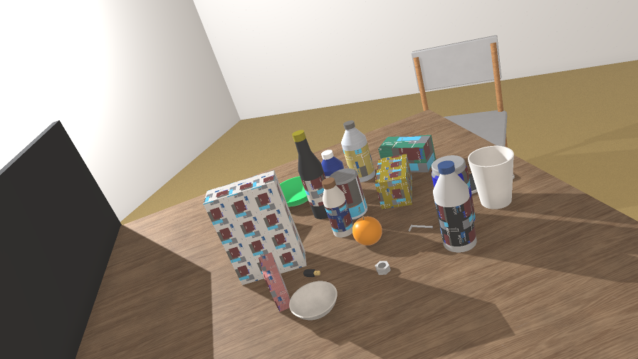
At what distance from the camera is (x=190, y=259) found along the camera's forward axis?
1.146 m

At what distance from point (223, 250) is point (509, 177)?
2.305 feet

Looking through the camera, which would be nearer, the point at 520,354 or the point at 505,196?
the point at 520,354

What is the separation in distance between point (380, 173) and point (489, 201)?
0.263 m

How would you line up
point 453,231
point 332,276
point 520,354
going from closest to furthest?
point 520,354, point 453,231, point 332,276

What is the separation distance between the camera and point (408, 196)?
3.478 ft

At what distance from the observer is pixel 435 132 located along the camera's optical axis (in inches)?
54.27

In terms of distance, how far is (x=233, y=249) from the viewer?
94.4cm

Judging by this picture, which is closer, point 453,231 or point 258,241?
point 453,231

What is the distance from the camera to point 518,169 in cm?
106.8

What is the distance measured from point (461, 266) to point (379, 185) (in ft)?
0.956

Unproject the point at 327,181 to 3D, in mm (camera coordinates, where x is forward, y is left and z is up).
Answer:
(992, -20, -6)

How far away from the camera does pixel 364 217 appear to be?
0.973 m

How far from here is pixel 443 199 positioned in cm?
82.8

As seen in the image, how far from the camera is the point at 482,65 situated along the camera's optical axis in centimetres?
223.4

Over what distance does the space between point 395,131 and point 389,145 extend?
0.278 meters

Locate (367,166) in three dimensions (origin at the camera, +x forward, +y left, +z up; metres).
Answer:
(1.222, -0.132, 0.036)

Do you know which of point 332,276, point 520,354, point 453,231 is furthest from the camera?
point 332,276

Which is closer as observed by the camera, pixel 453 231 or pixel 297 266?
pixel 453 231

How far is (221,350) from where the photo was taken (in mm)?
833

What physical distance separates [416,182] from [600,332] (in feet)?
1.879

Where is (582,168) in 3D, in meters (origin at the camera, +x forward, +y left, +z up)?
(2.459, -1.461, 0.061)

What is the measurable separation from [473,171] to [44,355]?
3.027ft
